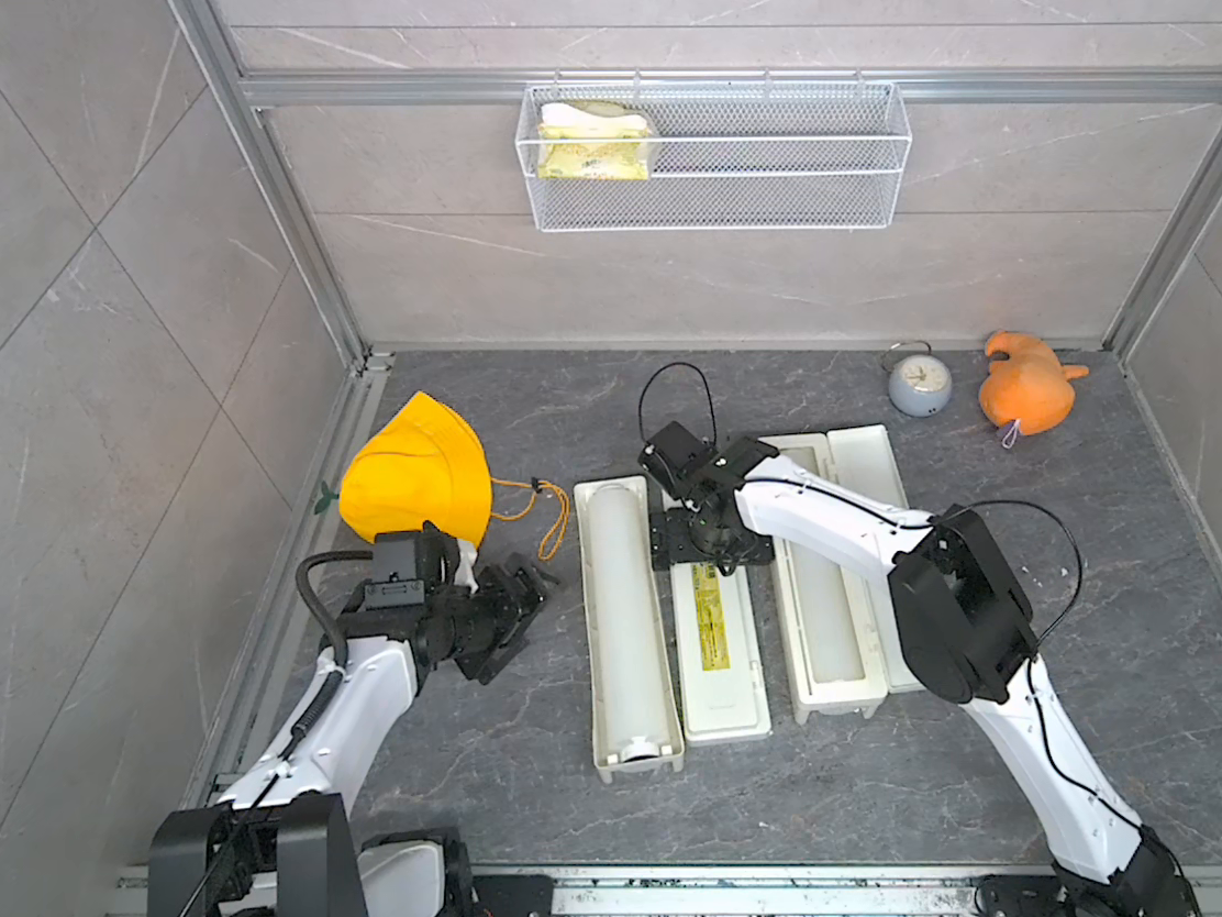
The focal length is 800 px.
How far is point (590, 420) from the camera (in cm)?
114.5
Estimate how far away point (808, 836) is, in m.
0.80
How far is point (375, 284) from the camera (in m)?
1.19
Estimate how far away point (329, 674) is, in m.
0.55
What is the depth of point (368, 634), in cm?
60.9
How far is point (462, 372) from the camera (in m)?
1.21
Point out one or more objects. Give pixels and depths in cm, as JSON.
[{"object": "orange plush toy", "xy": [1030, 388], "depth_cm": 107.7}, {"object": "small grey alarm clock", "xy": [919, 383], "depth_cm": 113.2}]
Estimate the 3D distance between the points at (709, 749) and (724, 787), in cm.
4.1
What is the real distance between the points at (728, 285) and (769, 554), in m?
0.44
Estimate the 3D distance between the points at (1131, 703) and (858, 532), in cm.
48.8
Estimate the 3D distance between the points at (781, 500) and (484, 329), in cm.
71.2
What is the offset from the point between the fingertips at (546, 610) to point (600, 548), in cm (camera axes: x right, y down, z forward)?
5.1, -5.7, 7.1
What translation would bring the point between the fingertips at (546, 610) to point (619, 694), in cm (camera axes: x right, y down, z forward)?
8.4, 7.7, -4.1
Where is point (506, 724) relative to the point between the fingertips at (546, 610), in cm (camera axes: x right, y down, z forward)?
-4.4, 12.3, -0.3
